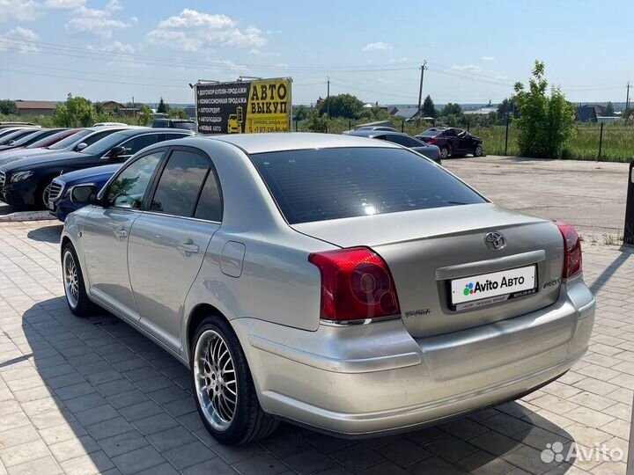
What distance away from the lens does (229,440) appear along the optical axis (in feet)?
11.2

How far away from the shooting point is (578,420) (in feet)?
12.3

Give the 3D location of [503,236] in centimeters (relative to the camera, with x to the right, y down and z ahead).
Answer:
(92, -1, 311)

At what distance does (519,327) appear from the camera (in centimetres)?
309

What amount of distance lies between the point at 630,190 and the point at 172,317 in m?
7.07

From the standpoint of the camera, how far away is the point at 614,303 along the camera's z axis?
6.07 meters

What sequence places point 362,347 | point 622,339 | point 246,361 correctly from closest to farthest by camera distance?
point 362,347
point 246,361
point 622,339

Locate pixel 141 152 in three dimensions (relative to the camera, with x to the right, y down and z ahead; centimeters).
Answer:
(-138, -67, 494)

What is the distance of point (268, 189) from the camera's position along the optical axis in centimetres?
343

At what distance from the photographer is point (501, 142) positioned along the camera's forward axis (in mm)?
35750

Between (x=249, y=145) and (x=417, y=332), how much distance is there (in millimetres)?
1716

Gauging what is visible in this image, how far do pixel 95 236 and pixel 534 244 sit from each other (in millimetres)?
3544

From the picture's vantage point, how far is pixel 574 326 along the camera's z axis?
334cm

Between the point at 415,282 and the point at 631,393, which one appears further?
the point at 631,393

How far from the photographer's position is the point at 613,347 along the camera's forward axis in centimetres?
495

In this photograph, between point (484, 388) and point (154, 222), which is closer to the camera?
point (484, 388)

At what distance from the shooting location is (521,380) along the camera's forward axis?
10.2ft

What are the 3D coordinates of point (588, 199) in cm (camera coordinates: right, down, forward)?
(666, -94, 1538)

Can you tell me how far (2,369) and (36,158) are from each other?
855cm

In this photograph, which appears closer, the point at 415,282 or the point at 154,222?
the point at 415,282

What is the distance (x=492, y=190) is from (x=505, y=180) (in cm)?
319

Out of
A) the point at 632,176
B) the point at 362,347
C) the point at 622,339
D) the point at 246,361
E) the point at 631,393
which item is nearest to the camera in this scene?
the point at 362,347

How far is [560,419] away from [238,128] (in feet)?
40.5
